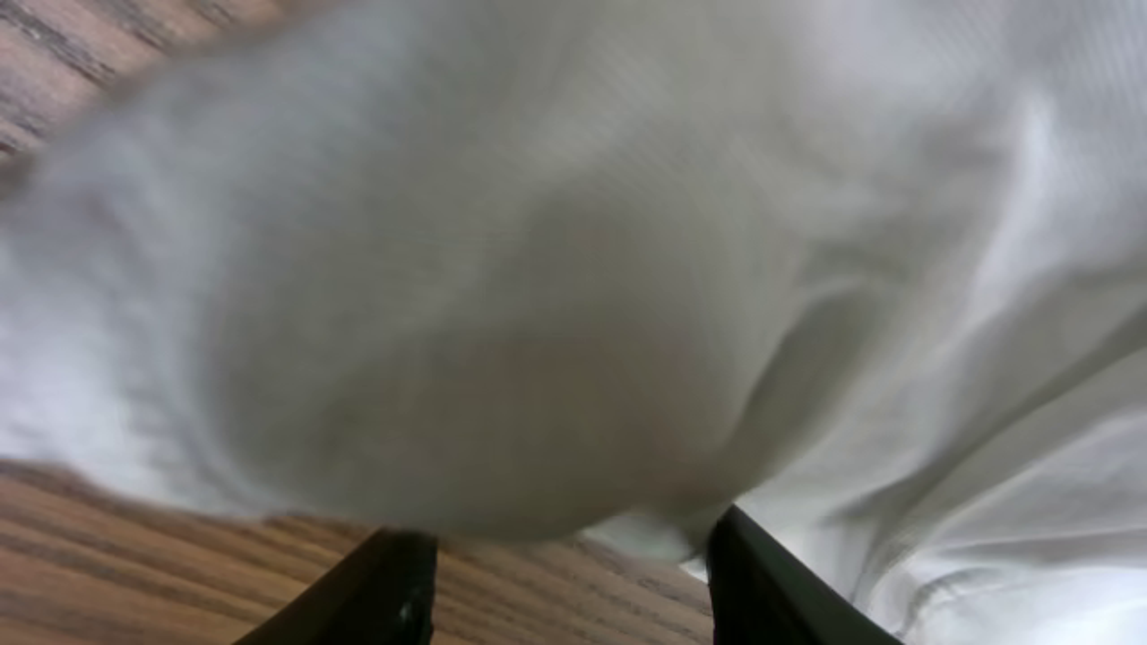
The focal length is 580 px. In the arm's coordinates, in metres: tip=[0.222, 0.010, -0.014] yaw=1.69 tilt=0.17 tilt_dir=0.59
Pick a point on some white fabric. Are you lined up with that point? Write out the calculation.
White fabric: at (488, 267)
Spot straight below the gripper: (568, 513)
Offset right in the image ≈ -0.009 m
Offset up in the image ≈ 0.047 m
Image right, in the arm's axes = (cos(yaw), sin(yaw)) = (cos(1.69), sin(1.69)) = (-0.119, 0.993)
Image up, in the arm's axes = (-sin(yaw), cos(yaw)) = (-0.993, -0.119)
Move = offset right * image right + offset up * image up = -0.009 * (-0.119, 0.993) + 0.047 * (-0.993, -0.119) = (-0.046, -0.015) m
Goal = tip + move = (0.222, 0.010) + (-0.046, -0.015) = (0.176, -0.005) m
Length of the move = sqrt((-0.046)^2 + (-0.015)^2) = 0.048 m
Lined up (within 0.02 m)? 0.048 >= 0.02, so no
